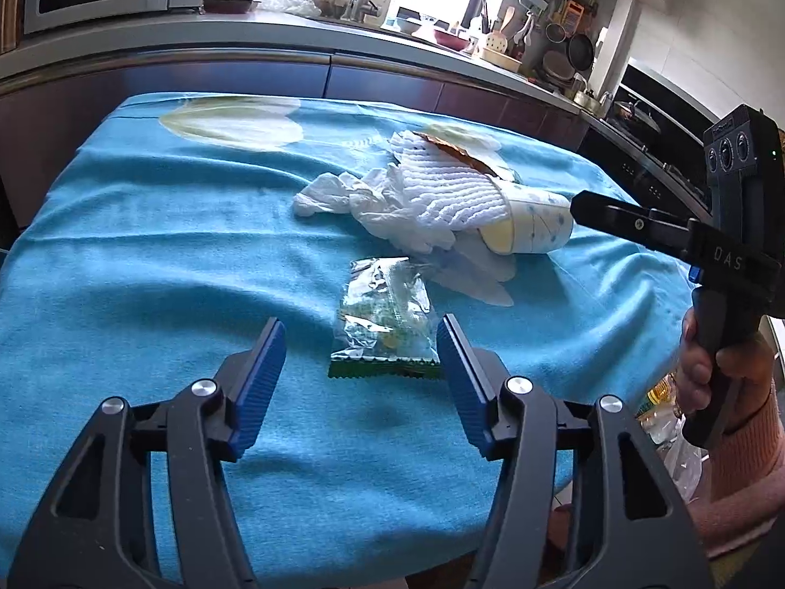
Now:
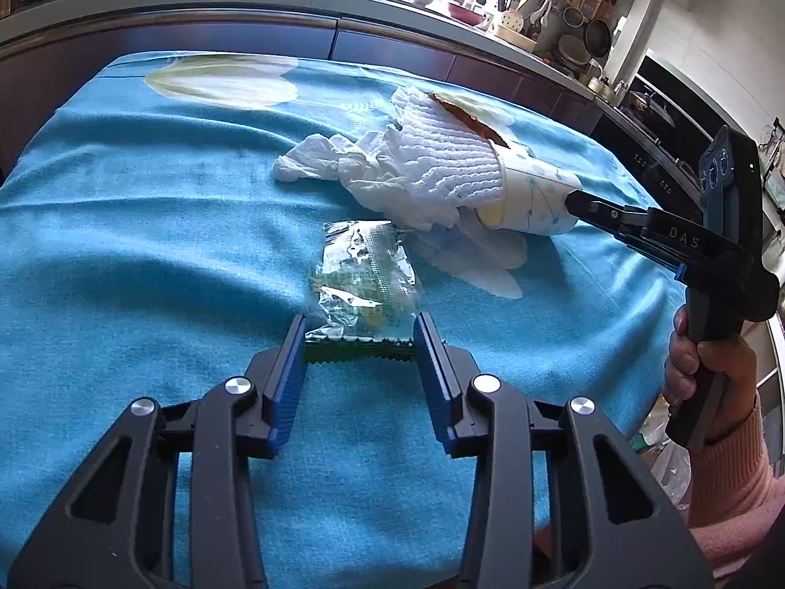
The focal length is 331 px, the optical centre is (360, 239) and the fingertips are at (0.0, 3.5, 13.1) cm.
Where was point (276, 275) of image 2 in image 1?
[306, 296]
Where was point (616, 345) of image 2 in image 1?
[603, 340]
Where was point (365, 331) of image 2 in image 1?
[381, 352]
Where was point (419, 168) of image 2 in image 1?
[422, 203]
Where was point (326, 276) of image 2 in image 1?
[350, 307]
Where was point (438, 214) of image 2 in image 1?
[437, 239]
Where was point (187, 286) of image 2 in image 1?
[234, 308]
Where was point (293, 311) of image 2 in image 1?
[323, 323]
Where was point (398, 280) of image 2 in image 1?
[412, 308]
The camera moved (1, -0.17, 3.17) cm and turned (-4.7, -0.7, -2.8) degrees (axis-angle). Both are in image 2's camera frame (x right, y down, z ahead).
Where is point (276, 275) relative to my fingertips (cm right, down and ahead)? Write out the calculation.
Same point in image 1: (306, 296)
Lens distortion: small
Corrected for the turn = (306, 296) rotated by (4.7, 0.7, 2.8) degrees = (309, 266)
Parallax in x = 309 − 276 = 33 px
Pixels from centre = 309 − 360 = -51 px
Depth = (focal length × move right − pixels from centre × move ahead) / parallax = (331 × 1 − (-51) × 3.17) / 33 = (331 − (-161.67)) / 33 = 492.67 / 33 = 14.9 cm
Right of the camera = (x − centre x) × depth / focal length = (276 − 360) × 14.9 / 331 = -3.8 cm
Down from the camera = (y − centre y) × depth / focal length = (275 − 239) × 14.9 / 331 = 1.6 cm
Offset = (right, down, depth) − fingertips = (-3.8, 1.6, 14.9) − (0.0, 3.5, 13.1) = (-3.8, -1.9, 1.8) cm
Between the fingers? no
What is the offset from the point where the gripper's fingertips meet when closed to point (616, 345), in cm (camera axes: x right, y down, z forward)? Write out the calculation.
Same point in image 1: (603, 340)
Lens distortion: too large to triangulate
Depth by eye ≈ 16.5 cm
Right of the camera ≈ 17.4 cm
Down from the camera ≈ 7.2 cm
Offset = (right, down, depth) − fingertips = (17.4, 7.2, 16.5) − (0.0, 3.5, 13.1) = (17.4, 3.7, 3.4) cm
Between the fingers? no
